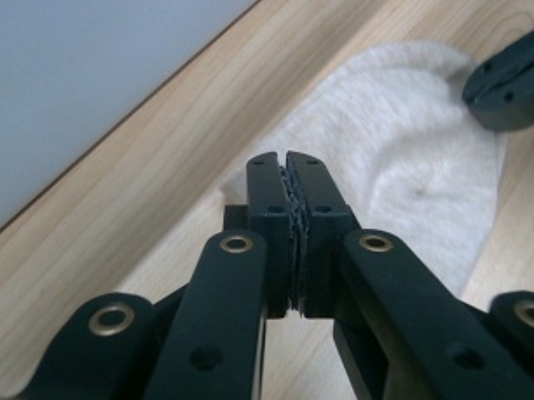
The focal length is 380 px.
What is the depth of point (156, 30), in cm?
12.5
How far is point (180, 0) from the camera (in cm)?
12.5
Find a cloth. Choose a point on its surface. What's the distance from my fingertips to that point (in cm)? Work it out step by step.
Where the fingertips would meet: pixel (271, 174), depth ≈ 10.8 cm
Cloth: pixel (381, 121), depth ≈ 12.2 cm
Ahead = object depth − fingertip depth = 12.2 − 10.8 = 1.4 cm
Right of the fingertips ≈ 3.6 cm
Down from the fingertips ≈ -1.8 cm
Distance = √(ahead² + right² + down²) = √(1.4² + 3.6² + (-1.8)²) = 4.3 cm
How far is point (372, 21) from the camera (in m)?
0.18
